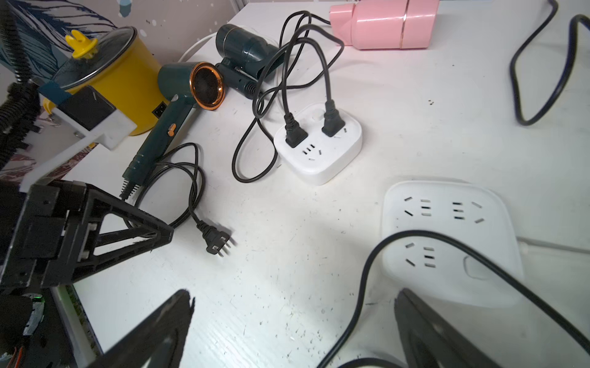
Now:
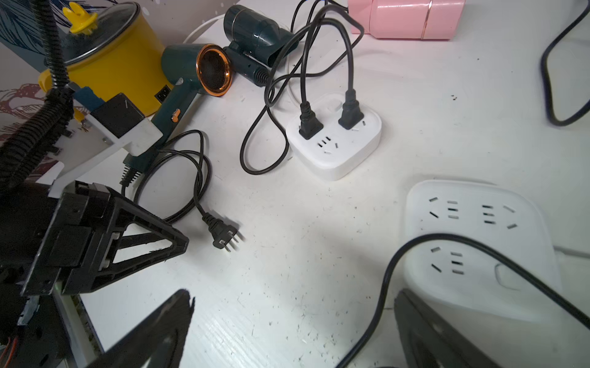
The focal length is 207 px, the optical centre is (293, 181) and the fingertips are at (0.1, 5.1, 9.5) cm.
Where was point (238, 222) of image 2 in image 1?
[231, 228]
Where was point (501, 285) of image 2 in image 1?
[468, 276]
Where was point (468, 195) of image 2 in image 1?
[439, 194]
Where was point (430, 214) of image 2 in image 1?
[405, 213]
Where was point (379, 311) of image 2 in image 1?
[359, 306]
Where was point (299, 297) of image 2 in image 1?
[287, 297]
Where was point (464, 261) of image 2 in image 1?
[435, 255]
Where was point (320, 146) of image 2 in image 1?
[304, 153]
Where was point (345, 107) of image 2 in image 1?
[326, 116]
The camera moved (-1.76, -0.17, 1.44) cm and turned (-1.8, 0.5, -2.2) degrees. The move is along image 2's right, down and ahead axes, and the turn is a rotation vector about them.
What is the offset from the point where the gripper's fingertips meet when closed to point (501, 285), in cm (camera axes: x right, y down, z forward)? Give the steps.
Match in image 1: (468, 276)
Lens distortion: small
Without the rotation = (468, 276) rotated by (1.8, -0.5, 2.2) degrees = (459, 274)
Parallax in x = 459 − 501 = -42 px
Pixels from centre = 459 − 293 = 166 px
Depth = (focal length × move right − pixels from centre × move ahead) ÷ parallax = (207 × (-1.76) − 166 × 1.44) ÷ (-42) = (-364.32 − 239.04) ÷ (-42) = -603.36 ÷ (-42) = 14.4 cm
Right of the camera ≈ 14.5 cm
Down from the camera ≈ 6.8 cm
From the fingertips = (right, down, depth) − fingertips = (14.5, 6.8, 14.4) − (0.1, 5.1, 9.5) = (14.4, 1.7, 4.9) cm
If I closed now, would that point be between the fingertips? no
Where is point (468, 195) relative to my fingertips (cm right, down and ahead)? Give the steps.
Match in image 1: (439, 194)
Lens distortion: small
Without the rotation = (439, 194) rotated by (1.8, -0.5, 2.2) degrees = (436, 193)
Parallax in x = 436 − 468 = -32 px
Pixels from centre = 436 − 293 = 143 px
Depth = (focal length × move right − pixels from centre × move ahead) ÷ parallax = (207 × (-1.76) − 143 × 1.44) ÷ (-32) = (-364.32 − 205.92) ÷ (-32) = -570.24 ÷ (-32) = 17.8 cm
Right of the camera = (x − centre x) × depth ÷ focal length = (468 − 293) × 17.8 ÷ 207 = 15.0 cm
Down from the camera = (y − centre y) × depth ÷ focal length = (195 − 181) × 17.8 ÷ 207 = 1.2 cm
From the fingertips = (right, down, depth) − fingertips = (15.0, 1.2, 17.8) − (0.1, 5.1, 9.5) = (14.9, -3.9, 8.3) cm
If I closed now, would that point be between the fingertips? no
